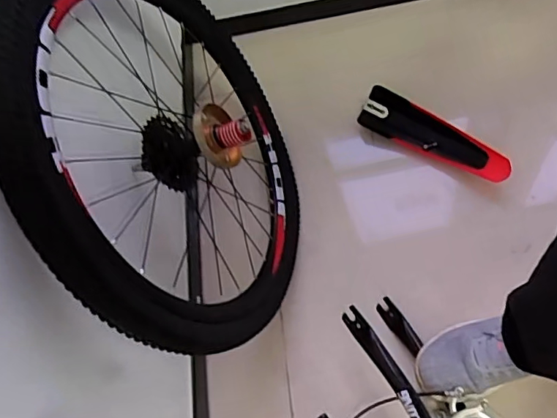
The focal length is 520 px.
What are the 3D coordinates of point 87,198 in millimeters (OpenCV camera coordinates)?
(-232, -17, 714)

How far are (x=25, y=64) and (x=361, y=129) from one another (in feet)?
1.886

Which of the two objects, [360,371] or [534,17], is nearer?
[360,371]

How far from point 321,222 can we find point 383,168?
0.416 meters

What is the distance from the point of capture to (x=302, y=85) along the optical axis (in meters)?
1.210

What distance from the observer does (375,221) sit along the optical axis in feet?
8.944

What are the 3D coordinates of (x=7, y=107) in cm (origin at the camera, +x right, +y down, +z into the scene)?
(-22.6, -8.9, 49.7)

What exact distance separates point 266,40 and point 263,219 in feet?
1.470

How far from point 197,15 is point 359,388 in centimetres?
62.8

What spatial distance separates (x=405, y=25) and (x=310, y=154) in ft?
4.317

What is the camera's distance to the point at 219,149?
2.299 feet

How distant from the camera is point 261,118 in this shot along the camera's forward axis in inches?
35.75

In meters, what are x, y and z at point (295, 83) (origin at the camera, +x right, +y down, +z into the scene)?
(0.046, -0.294, 1.205)

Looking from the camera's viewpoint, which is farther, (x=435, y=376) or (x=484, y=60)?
(x=484, y=60)

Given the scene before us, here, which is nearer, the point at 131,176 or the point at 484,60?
the point at 131,176

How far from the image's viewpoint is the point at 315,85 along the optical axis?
121.4 cm

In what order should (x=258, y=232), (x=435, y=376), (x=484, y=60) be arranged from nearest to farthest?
(x=435, y=376)
(x=258, y=232)
(x=484, y=60)

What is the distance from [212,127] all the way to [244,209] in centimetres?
16.8

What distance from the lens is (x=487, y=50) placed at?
3.723ft

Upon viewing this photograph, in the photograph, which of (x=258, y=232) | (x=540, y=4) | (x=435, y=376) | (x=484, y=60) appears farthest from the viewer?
(x=484, y=60)

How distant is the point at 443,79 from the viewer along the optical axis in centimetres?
120.3

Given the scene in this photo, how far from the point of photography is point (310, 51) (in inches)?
44.74

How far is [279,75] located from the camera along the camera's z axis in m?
1.180
